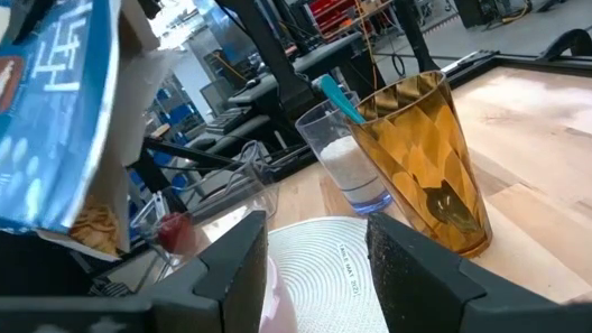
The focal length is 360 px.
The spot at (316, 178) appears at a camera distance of 70.2 centimetres.
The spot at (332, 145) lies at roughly 44.0 centimetres from the camera.
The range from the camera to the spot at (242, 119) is 147.3 centimetres.
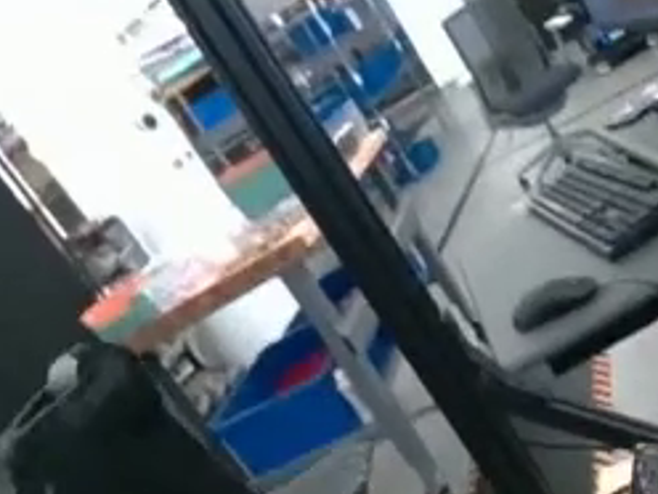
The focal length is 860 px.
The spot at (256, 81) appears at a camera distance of 61.6 centimetres.
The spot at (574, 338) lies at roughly 110.8 centimetres from the camera.
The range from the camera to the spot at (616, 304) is 113.1 centimetres.
